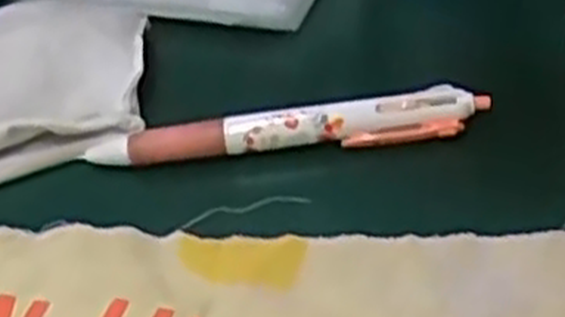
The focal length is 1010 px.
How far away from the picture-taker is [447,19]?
19.89 inches

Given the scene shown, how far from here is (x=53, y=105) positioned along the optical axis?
38.9 cm

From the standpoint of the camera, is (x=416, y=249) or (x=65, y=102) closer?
(x=416, y=249)

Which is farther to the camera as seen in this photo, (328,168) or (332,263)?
(328,168)

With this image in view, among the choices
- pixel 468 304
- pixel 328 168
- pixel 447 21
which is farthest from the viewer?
pixel 447 21

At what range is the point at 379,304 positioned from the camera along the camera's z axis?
300 millimetres

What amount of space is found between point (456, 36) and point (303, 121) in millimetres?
160

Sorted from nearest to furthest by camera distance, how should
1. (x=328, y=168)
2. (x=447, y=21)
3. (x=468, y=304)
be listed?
(x=468, y=304)
(x=328, y=168)
(x=447, y=21)

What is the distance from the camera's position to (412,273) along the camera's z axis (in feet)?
1.009

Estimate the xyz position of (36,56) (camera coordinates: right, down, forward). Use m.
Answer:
(-0.097, -0.040, 0.398)

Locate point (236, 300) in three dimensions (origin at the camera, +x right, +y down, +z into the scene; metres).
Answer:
(-0.014, 0.042, 0.306)

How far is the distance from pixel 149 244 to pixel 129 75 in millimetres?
88

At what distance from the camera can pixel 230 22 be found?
42.9 cm

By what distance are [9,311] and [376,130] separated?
0.135 m

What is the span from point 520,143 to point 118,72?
6.12 inches

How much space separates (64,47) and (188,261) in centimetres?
12.1

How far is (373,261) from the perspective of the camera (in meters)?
0.314

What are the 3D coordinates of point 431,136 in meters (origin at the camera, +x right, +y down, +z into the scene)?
(0.052, -0.008, 0.354)

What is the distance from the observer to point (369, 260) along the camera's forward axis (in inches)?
12.42

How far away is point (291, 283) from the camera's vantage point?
1.014 ft

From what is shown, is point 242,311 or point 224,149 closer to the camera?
point 242,311

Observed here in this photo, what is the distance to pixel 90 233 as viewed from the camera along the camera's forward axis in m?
0.337

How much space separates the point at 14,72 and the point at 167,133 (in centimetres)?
7.4
